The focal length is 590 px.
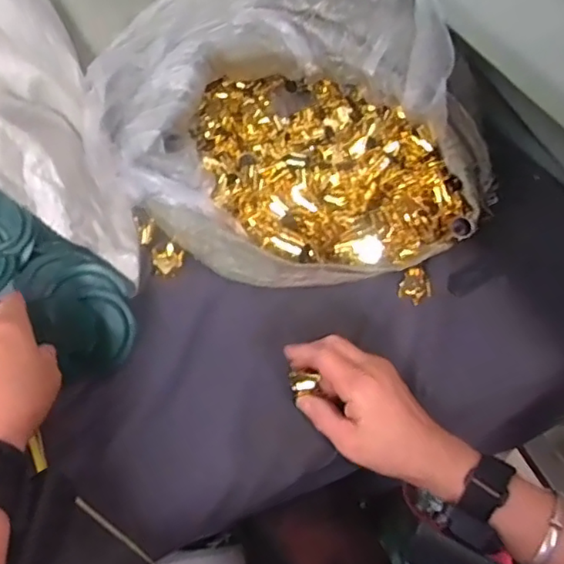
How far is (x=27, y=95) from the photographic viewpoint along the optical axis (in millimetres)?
500

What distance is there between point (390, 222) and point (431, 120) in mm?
108

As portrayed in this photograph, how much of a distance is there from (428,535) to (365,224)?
26.8 cm

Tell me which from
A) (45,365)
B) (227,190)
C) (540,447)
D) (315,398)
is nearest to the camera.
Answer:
(45,365)

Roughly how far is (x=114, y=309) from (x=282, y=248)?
15.3cm

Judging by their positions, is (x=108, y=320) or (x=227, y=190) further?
(x=227, y=190)

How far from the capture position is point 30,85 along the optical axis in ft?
1.631

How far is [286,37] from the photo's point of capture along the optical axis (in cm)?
61.6

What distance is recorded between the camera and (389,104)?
23.79 inches

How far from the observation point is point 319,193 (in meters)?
0.555

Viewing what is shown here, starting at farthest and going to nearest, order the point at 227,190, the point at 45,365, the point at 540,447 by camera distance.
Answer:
the point at 540,447
the point at 227,190
the point at 45,365

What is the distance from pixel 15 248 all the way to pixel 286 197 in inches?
9.67

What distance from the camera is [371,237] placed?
1.831ft

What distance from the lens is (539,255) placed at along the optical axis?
699mm

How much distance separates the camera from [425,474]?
16.79 inches

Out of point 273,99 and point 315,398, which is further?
point 273,99

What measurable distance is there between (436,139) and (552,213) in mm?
188

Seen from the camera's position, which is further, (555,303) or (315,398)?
(555,303)

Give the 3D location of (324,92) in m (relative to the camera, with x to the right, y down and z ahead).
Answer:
(0.054, -0.243, 0.753)

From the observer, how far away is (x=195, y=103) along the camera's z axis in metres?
0.554

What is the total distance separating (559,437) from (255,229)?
2.354 feet

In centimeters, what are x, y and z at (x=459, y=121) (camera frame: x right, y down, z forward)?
(17.8, -16.3, 60.7)

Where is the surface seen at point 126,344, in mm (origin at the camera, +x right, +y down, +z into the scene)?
(-126, 51, 474)
